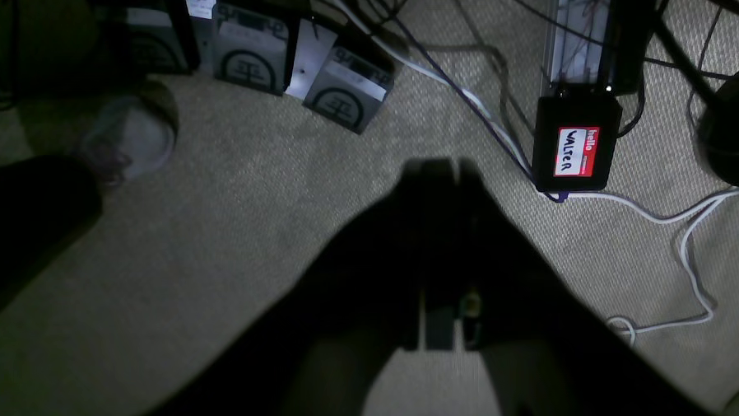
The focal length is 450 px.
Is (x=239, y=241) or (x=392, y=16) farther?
(x=239, y=241)

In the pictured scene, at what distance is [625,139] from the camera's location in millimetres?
606

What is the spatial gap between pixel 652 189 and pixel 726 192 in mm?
113

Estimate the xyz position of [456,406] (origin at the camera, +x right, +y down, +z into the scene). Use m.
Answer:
(0.185, 0.416, 0.935)

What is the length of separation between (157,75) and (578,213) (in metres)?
0.662

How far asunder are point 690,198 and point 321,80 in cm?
58.6

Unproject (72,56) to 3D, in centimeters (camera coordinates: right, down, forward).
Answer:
(-38.5, -20.1, 64.0)

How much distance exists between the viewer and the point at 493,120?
0.622 m

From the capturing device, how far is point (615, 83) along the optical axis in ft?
1.635

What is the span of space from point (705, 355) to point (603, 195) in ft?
1.661

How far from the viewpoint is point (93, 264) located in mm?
920

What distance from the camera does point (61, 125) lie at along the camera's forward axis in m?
0.715

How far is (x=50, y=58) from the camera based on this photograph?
0.647m

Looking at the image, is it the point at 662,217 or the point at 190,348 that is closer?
the point at 662,217

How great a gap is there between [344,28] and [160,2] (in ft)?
0.690

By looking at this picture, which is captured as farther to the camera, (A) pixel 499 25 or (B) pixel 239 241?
(B) pixel 239 241

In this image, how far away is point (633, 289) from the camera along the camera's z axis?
2.556ft

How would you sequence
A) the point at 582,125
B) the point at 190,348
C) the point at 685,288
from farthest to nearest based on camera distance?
the point at 190,348, the point at 685,288, the point at 582,125

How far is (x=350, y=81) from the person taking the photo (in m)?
0.578

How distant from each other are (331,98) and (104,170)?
1.205 ft

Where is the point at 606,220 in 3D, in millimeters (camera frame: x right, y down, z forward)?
(393, 21, 695)

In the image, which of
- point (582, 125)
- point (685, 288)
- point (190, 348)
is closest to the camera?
point (582, 125)

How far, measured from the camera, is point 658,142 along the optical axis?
0.594m
